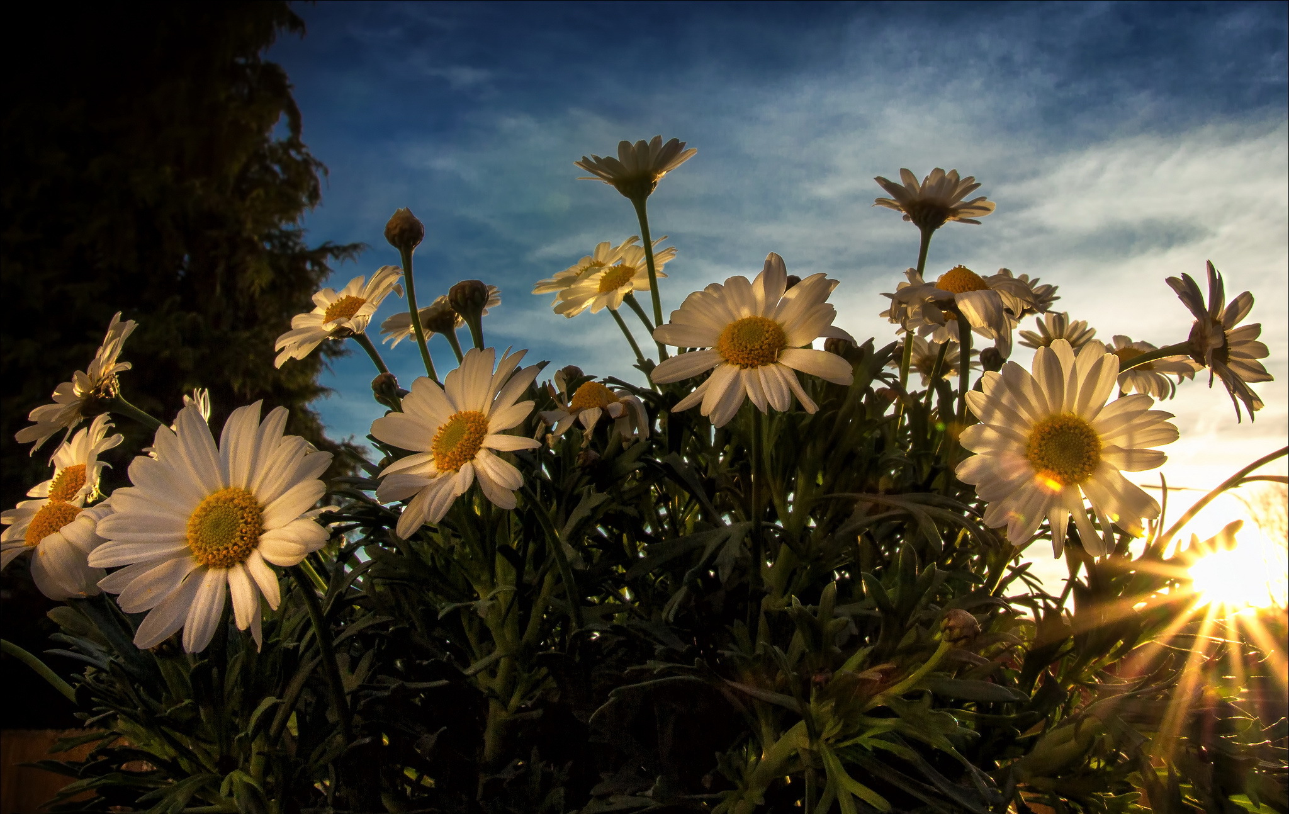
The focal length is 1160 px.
i need the depth for the slender flower stem at pixel (326, 653)
[centimeters] Roughly is fine. 22
i need the depth for the tall daisy on stem at pixel (638, 190)
[centimeters] Roughly is fine. 29
i need the depth for the yellow pollen disc at pixel (226, 528)
[centimeters] Roughly is fine. 22
i need the depth for the spot at pixel (485, 434)
[centimeters] Roughly is fine. 23
i need the depth for the spot at pixel (173, 453)
[centimeters] Roughly is fine. 23
i need the depth for the spot at pixel (439, 641)
[centimeters] Roughly is fine. 25
Please tell me the depth of the spot at pixel (615, 502) as seen from the camera. [centimeters] Roughly is fine. 25
